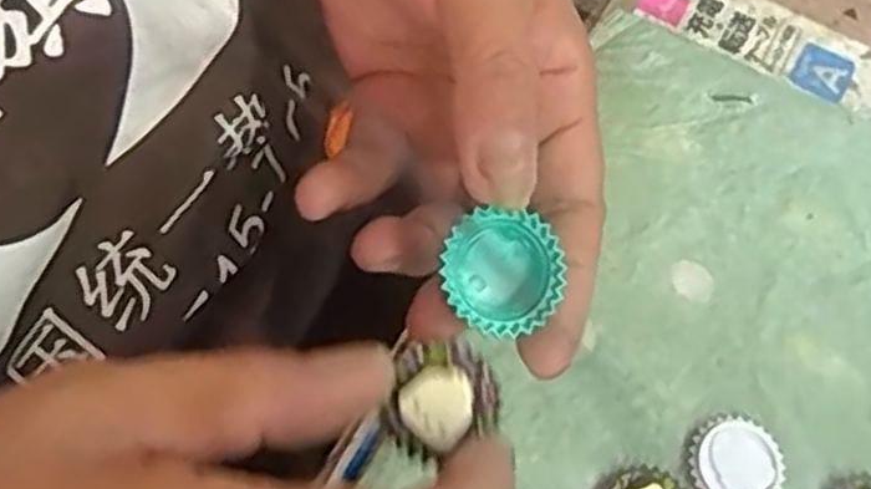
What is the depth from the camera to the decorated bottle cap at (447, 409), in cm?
21.8
